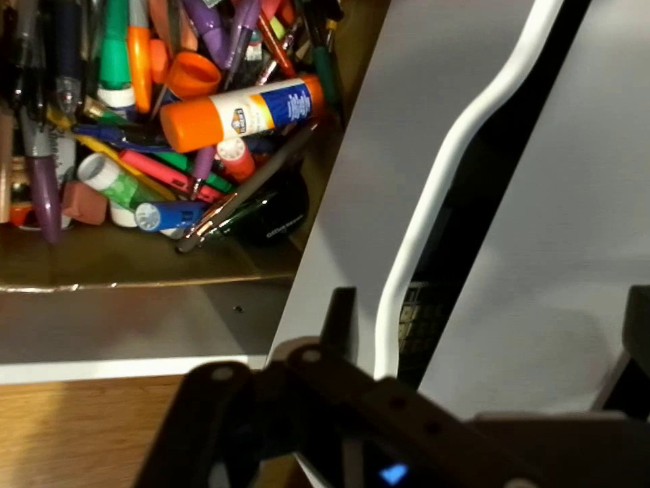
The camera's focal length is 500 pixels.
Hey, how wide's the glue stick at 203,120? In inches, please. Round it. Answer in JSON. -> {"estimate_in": 1}
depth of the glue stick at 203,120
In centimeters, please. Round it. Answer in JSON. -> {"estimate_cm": 28}
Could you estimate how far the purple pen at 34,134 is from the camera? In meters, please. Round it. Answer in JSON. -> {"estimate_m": 0.27}
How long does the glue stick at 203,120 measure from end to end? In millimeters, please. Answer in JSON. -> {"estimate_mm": 99}
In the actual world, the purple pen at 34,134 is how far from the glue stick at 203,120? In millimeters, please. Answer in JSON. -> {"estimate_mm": 86}
